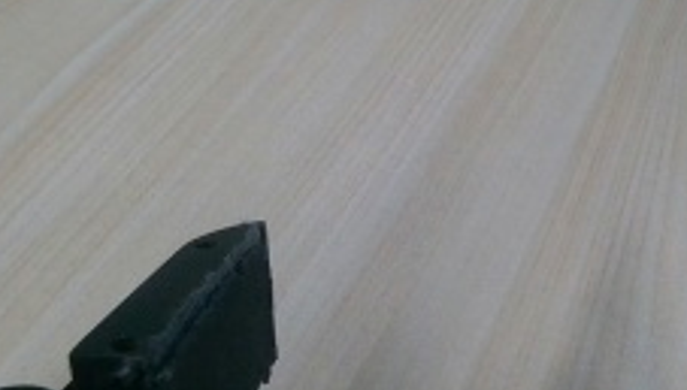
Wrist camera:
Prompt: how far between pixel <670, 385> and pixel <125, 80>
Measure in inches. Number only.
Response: 5.8

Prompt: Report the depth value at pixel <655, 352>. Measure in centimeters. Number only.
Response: 12.5

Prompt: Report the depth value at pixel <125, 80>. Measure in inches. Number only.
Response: 6.9

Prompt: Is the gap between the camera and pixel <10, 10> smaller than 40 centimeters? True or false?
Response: true

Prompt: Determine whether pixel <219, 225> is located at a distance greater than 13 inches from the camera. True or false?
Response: false

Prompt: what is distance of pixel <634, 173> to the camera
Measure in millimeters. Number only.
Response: 151

